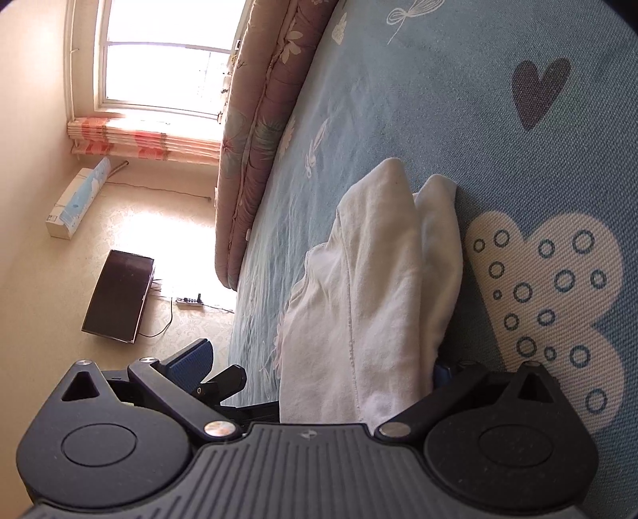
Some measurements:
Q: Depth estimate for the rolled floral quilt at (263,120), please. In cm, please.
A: I'd estimate 89.6 centimeters.
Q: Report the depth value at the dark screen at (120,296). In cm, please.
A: Depth: 187.6 centimeters.
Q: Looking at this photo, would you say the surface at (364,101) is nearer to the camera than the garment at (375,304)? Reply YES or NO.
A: NO
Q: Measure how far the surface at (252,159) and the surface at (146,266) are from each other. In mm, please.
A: It's about 1534 millimeters.
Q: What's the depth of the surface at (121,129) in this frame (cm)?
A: I'd say 222.4 centimeters.
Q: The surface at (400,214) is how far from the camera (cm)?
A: The depth is 12.6 centimeters.
